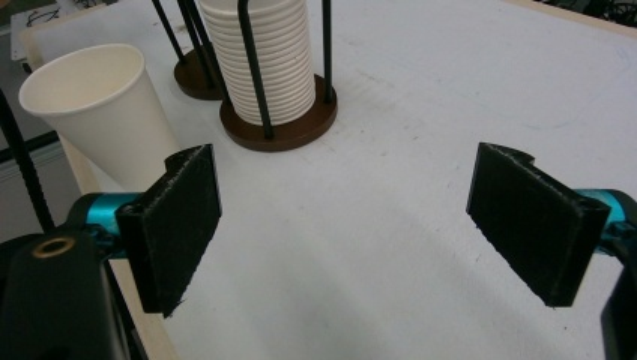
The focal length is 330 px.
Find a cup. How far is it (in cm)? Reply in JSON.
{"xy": [96, 113], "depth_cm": 18.5}
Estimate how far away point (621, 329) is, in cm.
5.7
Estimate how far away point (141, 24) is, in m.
0.46
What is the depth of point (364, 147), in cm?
26.6
